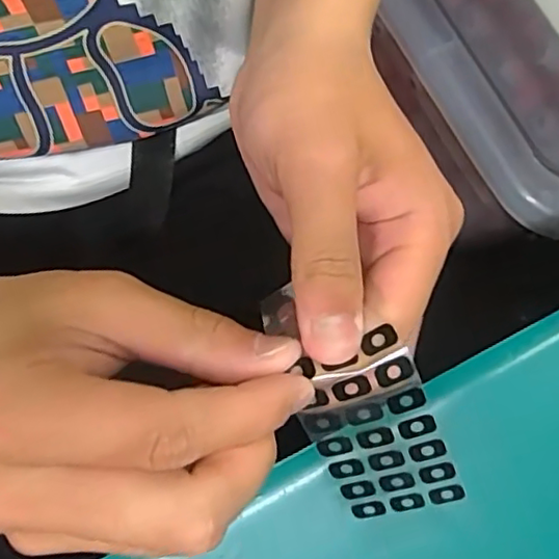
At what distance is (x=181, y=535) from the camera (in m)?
0.161

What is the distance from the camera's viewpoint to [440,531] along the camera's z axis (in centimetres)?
26.3

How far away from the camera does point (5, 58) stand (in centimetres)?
30.8

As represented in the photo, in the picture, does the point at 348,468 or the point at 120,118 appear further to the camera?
the point at 120,118

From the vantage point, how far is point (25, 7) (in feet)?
0.943

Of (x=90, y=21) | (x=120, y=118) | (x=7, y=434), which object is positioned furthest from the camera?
(x=120, y=118)

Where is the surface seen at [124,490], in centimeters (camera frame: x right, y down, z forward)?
(-3.9, 5.2, 16.2)

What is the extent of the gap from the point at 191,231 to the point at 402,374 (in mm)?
216

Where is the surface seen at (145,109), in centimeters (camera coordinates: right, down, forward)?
(-6.9, -8.8, 33.4)

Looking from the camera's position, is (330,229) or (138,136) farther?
(138,136)

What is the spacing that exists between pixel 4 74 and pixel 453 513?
0.941 ft

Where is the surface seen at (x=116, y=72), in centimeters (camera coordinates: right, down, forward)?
(-8.1, -10.4, 32.1)

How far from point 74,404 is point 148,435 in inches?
0.77

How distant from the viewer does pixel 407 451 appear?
8.06 inches

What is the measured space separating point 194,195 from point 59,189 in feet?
0.247

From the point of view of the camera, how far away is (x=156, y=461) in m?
0.162

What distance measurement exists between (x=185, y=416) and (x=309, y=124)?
90 millimetres

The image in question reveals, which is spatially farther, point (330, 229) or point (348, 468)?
point (348, 468)

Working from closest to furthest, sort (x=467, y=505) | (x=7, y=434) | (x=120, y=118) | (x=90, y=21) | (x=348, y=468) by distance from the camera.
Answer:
(x=7, y=434) → (x=348, y=468) → (x=467, y=505) → (x=90, y=21) → (x=120, y=118)

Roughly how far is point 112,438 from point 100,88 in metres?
0.220

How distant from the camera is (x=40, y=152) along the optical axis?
0.343 meters

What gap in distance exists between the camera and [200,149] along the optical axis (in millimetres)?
376

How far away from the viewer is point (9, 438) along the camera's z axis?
0.156 metres
